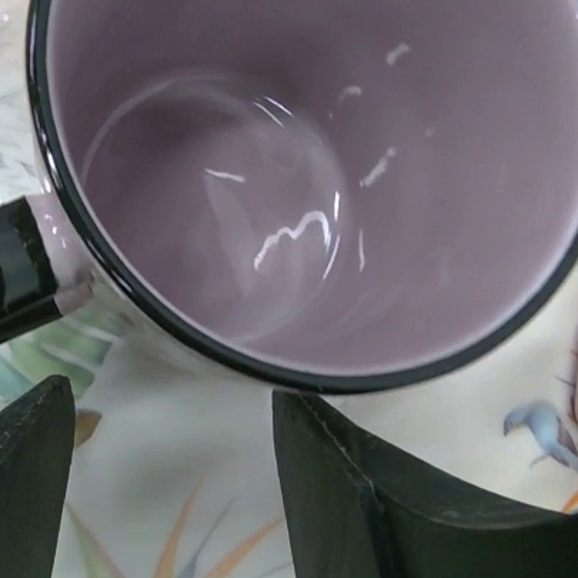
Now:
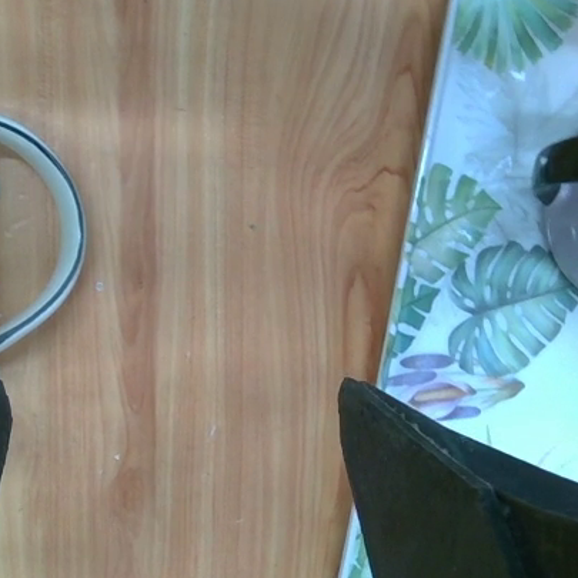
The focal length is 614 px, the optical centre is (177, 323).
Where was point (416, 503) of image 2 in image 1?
on the gripper
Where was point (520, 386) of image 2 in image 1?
[96, 417]
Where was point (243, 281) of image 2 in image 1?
out of view
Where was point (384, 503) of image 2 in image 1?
on the gripper
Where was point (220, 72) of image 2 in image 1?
out of view
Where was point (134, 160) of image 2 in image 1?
out of view
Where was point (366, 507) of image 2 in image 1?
on the gripper
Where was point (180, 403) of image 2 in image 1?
out of view
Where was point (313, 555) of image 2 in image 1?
out of view
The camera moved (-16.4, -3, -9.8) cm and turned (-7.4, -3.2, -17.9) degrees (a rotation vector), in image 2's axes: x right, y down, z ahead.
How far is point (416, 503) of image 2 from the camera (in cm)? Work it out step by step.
In image 1: it moves with the camera, so can't triangulate
Depth by eye ≈ 10.3 cm
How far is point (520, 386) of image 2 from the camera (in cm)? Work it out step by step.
In image 1: (96, 417)
Lens distortion: small
Without the rotation = (96, 417) rotated by (7.4, 3.2, 17.9) degrees = (118, 314)
Disparity in x = 118 − 520 = -402 px
Pixels from centre = 118 − 177 = -59 px
Depth = (focal length × move right − pixels from centre × move ahead) / disparity = (614 × (-16.4) − (-59) × (-9.8)) / (-402) = (-10069.6 − 578.2) / (-402) = -10647.8 / (-402) = 26.5 cm
